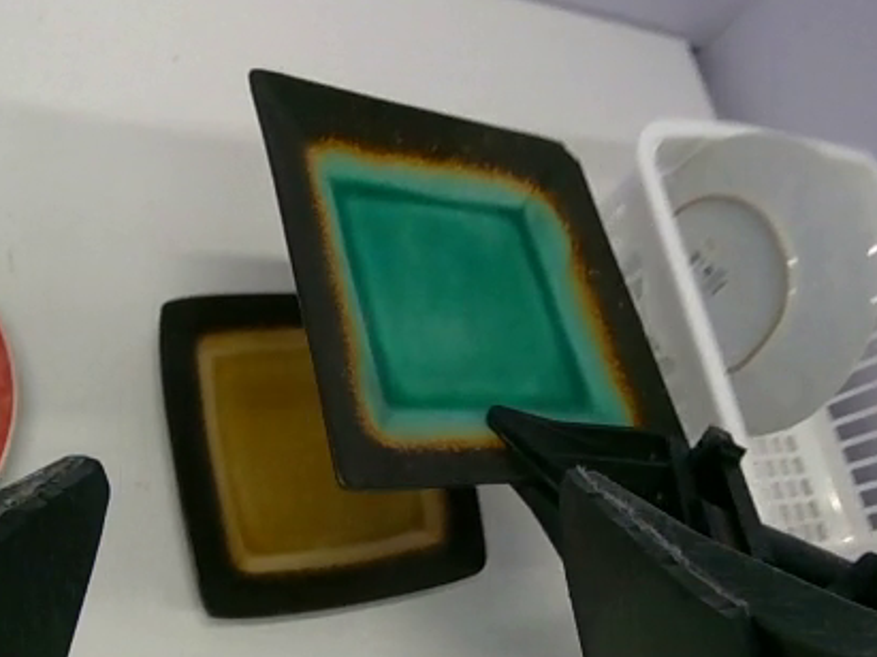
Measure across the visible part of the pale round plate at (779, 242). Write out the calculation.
Actual size ~ 18.8 cm
Edges: (742, 134), (833, 394)
Apparent size = sqrt((833 - 742)**2 + (394 - 134)**2) = 275 px
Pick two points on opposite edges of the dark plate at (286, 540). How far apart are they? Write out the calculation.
Actual size ~ 19.5 cm
Edges: (295, 300), (346, 605)
Apparent size = sqrt((346 - 295)**2 + (605 - 300)**2) = 309 px
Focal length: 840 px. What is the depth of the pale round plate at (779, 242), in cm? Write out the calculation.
Depth = focal length * actual size / apparent size = 840 * 18.8 / 275 = 57.4 cm
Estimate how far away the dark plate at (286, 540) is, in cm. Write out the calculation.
Depth = focal length * actual size / apparent size = 840 * 19.5 / 309 = 53.0 cm
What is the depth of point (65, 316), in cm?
49.1
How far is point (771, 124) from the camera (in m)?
0.891
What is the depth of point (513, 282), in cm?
42.2
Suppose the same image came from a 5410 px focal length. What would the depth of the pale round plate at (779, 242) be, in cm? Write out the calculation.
Depth = focal length * actual size / apparent size = 5410 * 18.8 / 275 = 369.8 cm
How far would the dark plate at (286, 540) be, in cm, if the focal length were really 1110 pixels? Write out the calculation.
Depth = focal length * actual size / apparent size = 1110 * 19.5 / 309 = 70.0 cm
